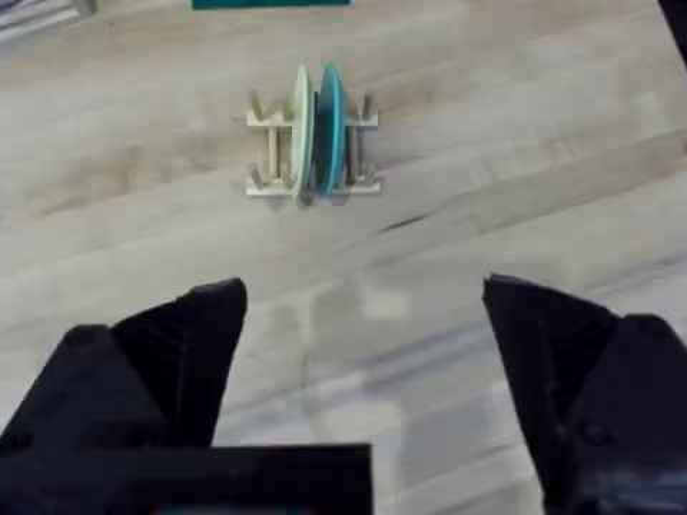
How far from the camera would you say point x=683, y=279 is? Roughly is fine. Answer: 20 in
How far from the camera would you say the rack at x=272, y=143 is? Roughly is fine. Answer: 20 in
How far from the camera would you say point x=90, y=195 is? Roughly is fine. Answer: 20 in
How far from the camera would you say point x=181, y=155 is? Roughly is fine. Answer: 20 in
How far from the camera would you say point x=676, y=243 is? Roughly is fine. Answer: 20 in
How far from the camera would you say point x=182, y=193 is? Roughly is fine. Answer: 20 in
